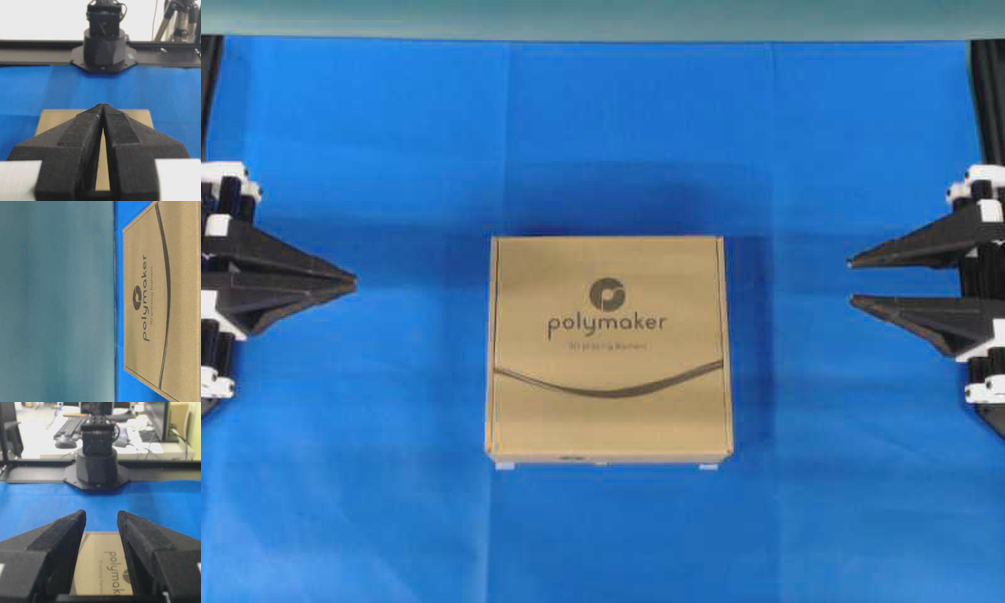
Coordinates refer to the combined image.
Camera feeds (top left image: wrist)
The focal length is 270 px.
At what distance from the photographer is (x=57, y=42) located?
3.284 ft

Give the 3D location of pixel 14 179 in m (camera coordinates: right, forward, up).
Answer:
(-0.031, 0.097, -0.029)

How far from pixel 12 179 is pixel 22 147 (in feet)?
0.039

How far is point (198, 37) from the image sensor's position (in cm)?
102.6

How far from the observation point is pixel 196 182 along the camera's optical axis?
91 mm

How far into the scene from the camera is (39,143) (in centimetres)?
11.3

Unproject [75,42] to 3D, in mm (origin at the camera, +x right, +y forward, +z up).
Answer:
(-93, 1002, 218)

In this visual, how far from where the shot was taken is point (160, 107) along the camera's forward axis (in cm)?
65.2

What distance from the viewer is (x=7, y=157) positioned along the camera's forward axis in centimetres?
9.2

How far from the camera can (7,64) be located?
861 mm

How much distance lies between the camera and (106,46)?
0.781m

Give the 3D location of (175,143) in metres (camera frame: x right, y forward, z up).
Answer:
(0.027, 0.097, -0.016)

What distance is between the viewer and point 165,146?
104 mm
